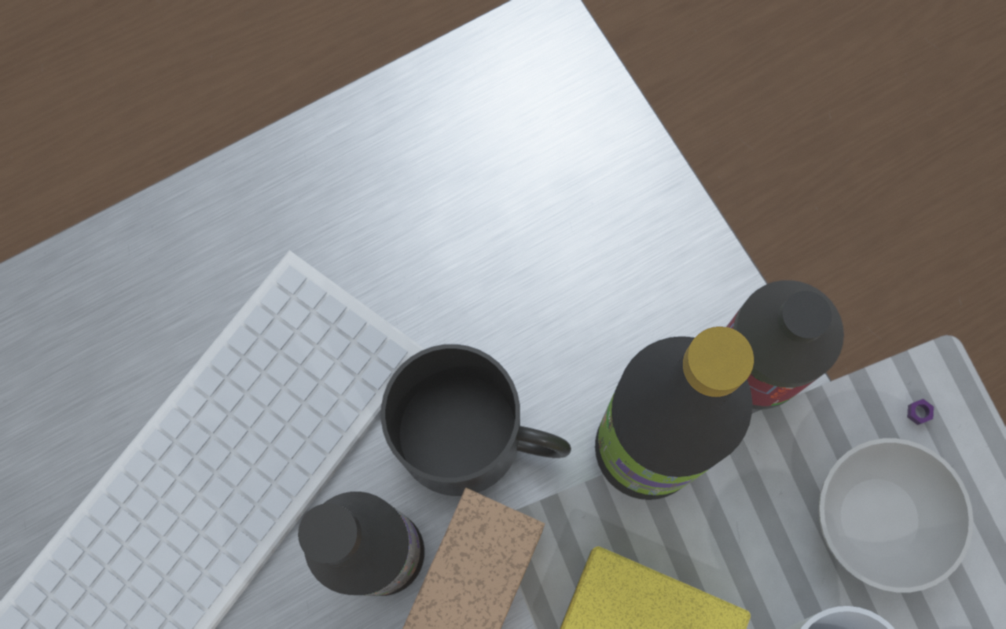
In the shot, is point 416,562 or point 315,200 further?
point 315,200

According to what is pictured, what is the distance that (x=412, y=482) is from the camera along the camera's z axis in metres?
0.79

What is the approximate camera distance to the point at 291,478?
776 millimetres

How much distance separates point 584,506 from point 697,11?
1.28 m

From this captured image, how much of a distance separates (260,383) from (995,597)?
0.54 meters

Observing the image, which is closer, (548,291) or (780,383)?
(780,383)

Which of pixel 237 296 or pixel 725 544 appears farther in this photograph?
pixel 237 296

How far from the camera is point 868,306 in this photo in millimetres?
1719

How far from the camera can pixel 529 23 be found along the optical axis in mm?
882

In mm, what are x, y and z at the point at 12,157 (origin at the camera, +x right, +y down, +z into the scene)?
(-807, -258, 1804)

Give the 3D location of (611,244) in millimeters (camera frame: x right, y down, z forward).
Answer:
(83, -53, 834)

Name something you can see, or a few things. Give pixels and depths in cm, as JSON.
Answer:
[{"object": "bottle", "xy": [788, 339], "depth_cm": 68.5}]

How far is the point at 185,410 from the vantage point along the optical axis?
78.9 cm

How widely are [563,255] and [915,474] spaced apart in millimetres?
296

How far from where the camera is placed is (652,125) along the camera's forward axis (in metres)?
0.86

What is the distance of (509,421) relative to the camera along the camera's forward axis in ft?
2.61

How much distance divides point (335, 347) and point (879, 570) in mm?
413

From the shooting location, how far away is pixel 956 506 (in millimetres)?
752
